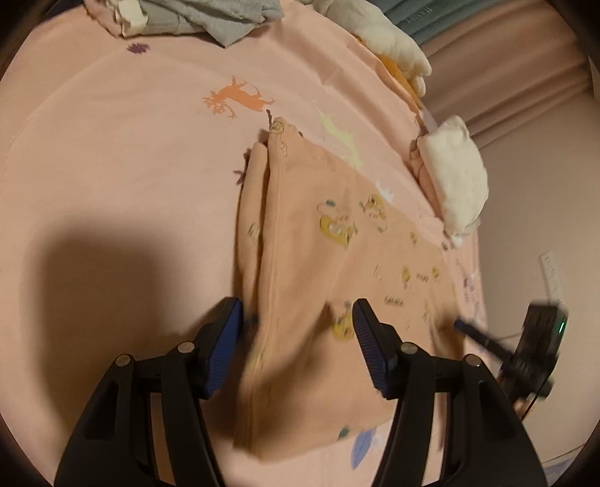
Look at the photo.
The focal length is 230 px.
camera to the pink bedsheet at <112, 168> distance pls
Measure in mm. 85mm
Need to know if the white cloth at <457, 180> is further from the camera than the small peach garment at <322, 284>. yes
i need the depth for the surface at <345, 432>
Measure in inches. 4.1in
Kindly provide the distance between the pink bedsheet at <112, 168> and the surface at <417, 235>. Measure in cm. 33.7cm
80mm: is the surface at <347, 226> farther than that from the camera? yes
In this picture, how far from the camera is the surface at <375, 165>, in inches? 12.5in
